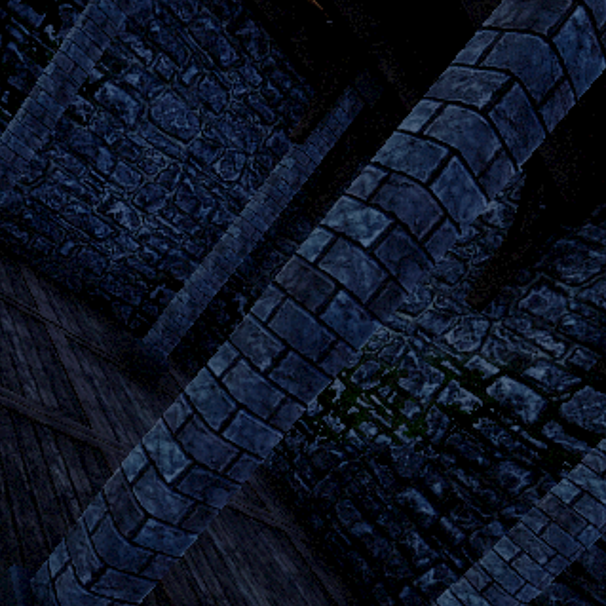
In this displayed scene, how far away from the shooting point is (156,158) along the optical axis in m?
11.0

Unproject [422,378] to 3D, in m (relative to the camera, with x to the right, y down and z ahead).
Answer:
(1.67, 1.16, 9.18)

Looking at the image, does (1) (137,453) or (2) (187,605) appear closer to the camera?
(1) (137,453)

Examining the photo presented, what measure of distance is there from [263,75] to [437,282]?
4832mm

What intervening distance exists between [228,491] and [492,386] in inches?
258

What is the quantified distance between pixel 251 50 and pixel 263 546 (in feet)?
27.5

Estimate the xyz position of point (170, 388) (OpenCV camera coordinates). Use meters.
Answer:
(-2.20, 1.40, 9.67)

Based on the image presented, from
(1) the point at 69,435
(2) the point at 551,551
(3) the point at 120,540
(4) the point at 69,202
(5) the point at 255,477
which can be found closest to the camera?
(3) the point at 120,540

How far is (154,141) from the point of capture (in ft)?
35.7

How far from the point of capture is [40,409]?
534cm

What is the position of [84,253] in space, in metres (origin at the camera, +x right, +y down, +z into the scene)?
(-4.00, -0.89, 10.87)

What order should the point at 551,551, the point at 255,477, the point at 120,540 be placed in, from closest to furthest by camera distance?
1. the point at 120,540
2. the point at 551,551
3. the point at 255,477

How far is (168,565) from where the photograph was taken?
8.41 feet

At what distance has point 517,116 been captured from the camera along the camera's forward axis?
2534 millimetres

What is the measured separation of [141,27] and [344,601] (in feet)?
29.4

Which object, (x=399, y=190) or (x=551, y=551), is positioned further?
(x=551, y=551)

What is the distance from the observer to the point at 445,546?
7401 millimetres

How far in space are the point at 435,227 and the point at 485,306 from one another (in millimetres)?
6832

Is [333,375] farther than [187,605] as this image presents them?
No

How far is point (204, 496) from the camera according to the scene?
250 cm

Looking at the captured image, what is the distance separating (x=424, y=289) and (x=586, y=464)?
5457 mm

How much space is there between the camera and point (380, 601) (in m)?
7.22

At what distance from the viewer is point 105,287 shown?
1133cm
